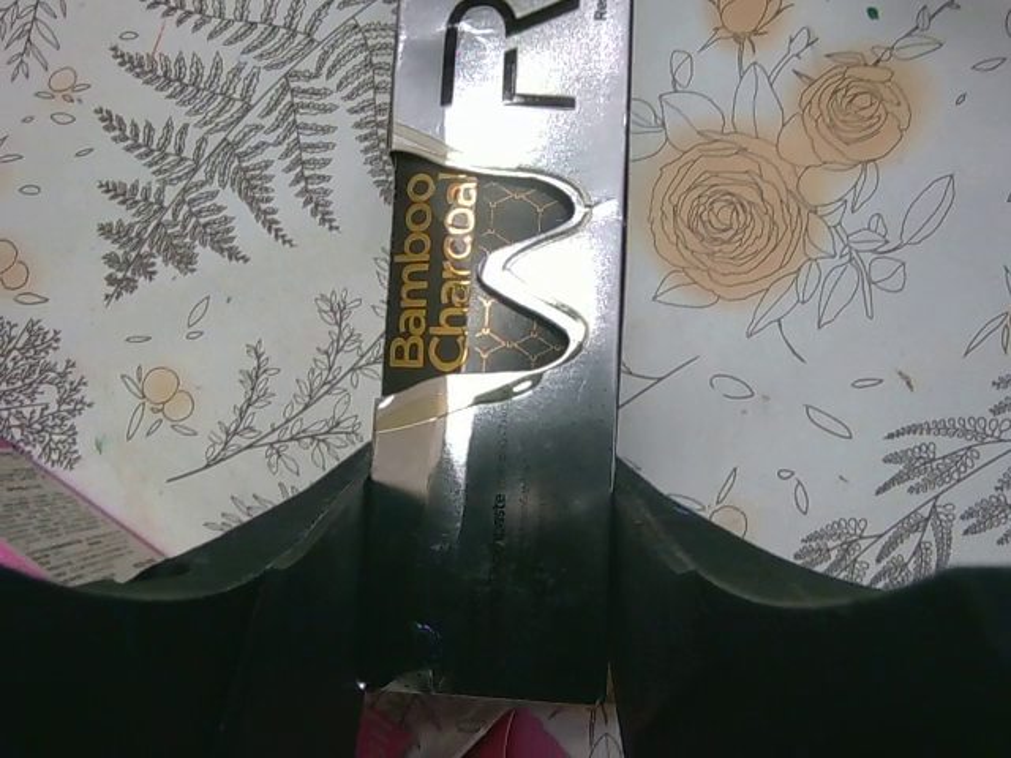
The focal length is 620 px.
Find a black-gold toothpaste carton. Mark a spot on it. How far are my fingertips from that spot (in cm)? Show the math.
Where the fingertips would meet: at (487, 459), depth ≈ 14.9 cm
Black-gold toothpaste carton: at (490, 512), depth ≈ 11.5 cm
Forward = object depth − fingertip depth = 11.5 − 14.9 = -3.4 cm
Right of the fingertips ≈ 0.1 cm
Down from the fingertips ≈ 0.6 cm
Straight-line distance = √(forward² + right² + down²) = √((-3.4)² + 0.1² + 0.6²) = 3.5 cm
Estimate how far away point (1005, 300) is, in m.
0.149
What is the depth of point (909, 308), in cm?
15.0
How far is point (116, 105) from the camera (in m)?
0.169
